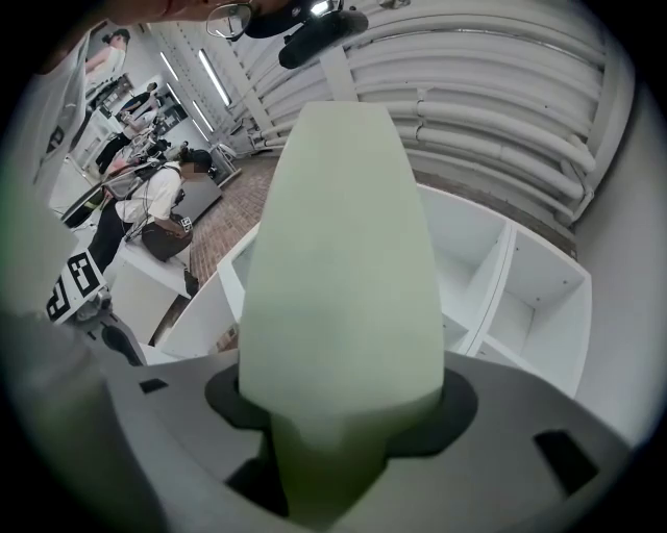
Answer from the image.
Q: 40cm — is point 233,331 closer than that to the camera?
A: no
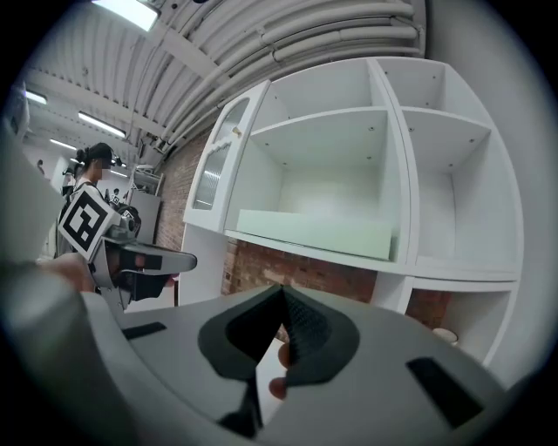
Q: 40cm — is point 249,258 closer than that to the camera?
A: no
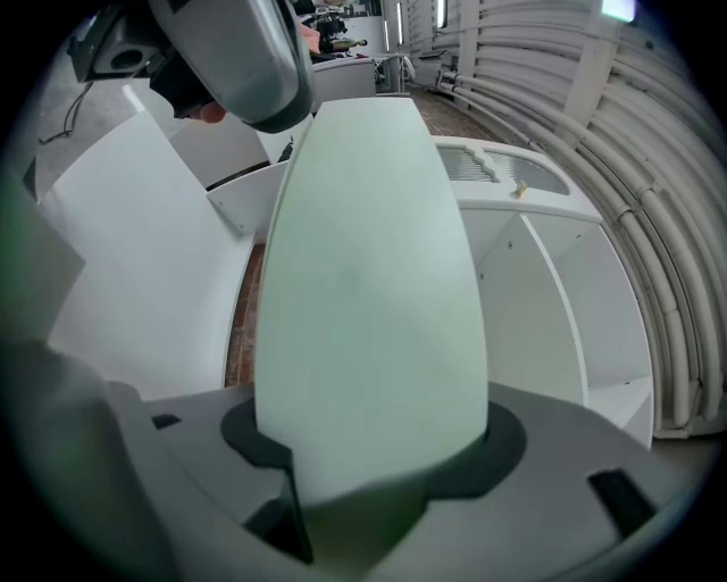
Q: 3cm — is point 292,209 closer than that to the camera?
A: no
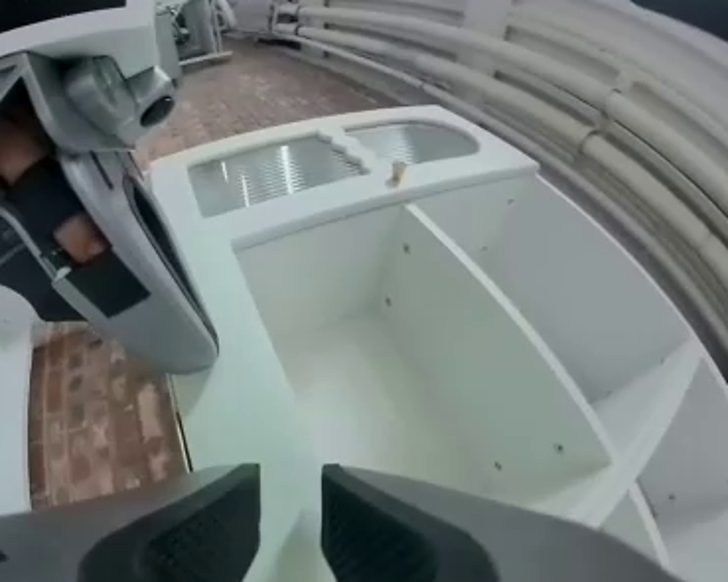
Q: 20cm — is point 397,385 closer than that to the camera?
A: no
